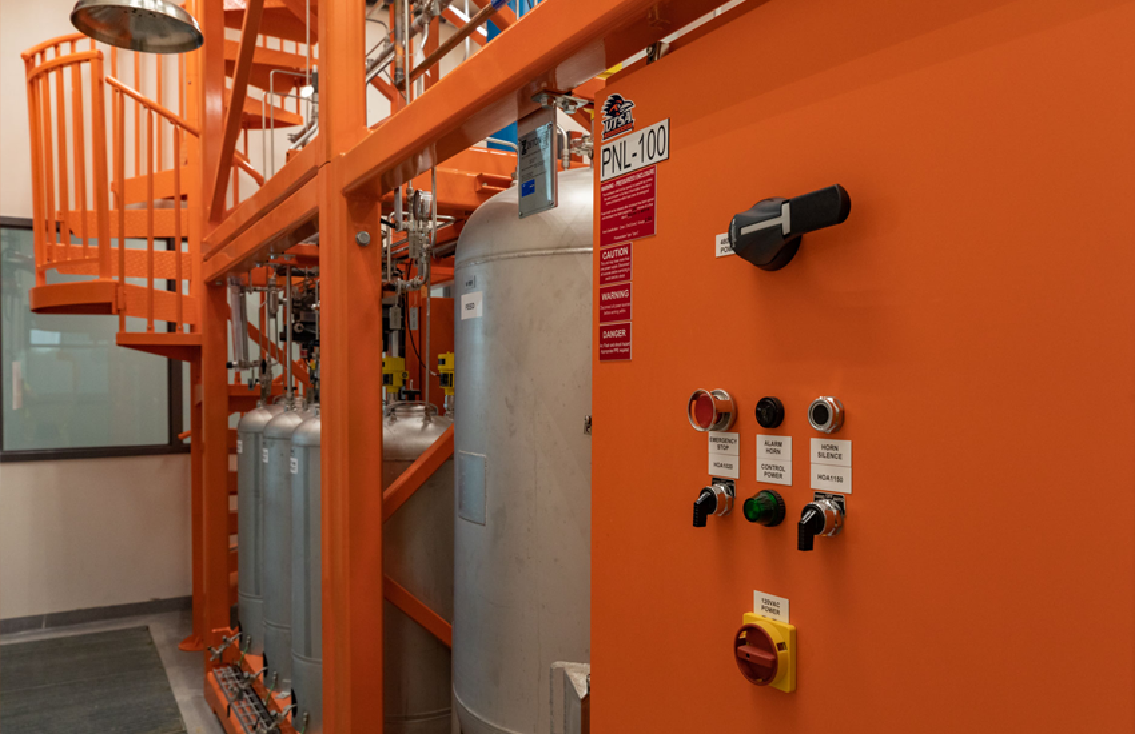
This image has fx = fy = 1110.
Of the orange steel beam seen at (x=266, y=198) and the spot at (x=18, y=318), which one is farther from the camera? spot at (x=18, y=318)
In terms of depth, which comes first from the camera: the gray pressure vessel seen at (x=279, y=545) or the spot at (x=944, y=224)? spot at (x=944, y=224)
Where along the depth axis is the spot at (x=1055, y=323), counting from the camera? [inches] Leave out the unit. 71.6
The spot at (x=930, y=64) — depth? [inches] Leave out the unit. 75.3
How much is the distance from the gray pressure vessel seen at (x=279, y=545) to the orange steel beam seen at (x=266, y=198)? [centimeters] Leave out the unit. 140.9
